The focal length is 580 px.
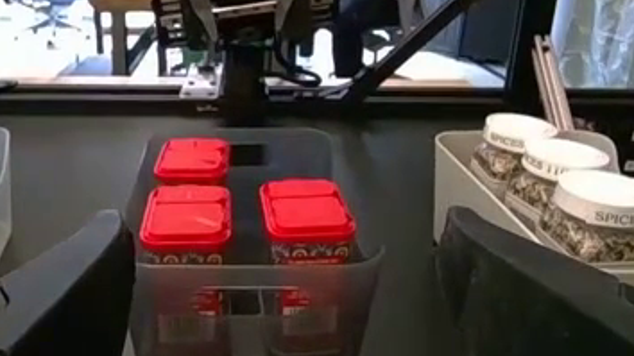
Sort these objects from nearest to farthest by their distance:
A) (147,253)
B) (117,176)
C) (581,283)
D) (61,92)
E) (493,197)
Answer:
(581,283), (147,253), (493,197), (117,176), (61,92)

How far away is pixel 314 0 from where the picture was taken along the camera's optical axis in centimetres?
51.4

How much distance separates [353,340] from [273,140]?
0.185m

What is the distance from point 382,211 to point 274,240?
164 millimetres

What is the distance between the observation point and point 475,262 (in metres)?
0.096

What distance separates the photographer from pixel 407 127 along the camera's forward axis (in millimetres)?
621

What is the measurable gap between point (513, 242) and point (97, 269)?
0.062 m

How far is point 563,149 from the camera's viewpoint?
1.249 feet

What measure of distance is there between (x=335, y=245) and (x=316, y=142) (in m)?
0.156

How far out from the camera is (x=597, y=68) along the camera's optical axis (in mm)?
3371

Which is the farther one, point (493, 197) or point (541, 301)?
point (493, 197)

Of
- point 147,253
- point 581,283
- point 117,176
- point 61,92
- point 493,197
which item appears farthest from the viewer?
point 61,92

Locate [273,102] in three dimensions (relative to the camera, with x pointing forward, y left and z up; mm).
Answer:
(650, 51, 85)

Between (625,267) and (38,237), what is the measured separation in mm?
351

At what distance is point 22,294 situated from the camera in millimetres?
67

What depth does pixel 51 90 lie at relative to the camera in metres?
0.632

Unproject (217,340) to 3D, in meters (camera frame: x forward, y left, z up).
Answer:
(0.297, 0.051, -0.083)

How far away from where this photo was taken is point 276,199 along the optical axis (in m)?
0.322

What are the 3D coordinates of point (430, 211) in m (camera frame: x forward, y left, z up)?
(0.456, -0.083, -0.025)

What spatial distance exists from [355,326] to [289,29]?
11.65 inches

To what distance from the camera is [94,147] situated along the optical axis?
515mm

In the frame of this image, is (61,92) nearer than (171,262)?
No

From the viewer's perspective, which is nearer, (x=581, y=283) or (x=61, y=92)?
(x=581, y=283)
